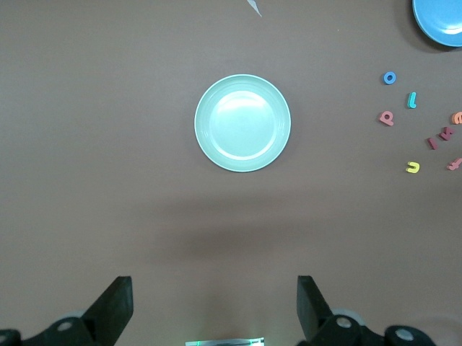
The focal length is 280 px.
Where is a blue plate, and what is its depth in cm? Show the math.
Location: (242, 114)
Endpoints: (235, 171), (249, 75)
Apparent span = √((249 - 235)² + (171 - 75)²) = 97 px
Real span ≈ 19.8 cm
Depth = focal length × real span / apparent span = 280 × 19.8 / 97 = 57.2 cm
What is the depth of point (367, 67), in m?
0.58
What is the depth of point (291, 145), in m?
0.61
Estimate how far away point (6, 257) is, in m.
0.64
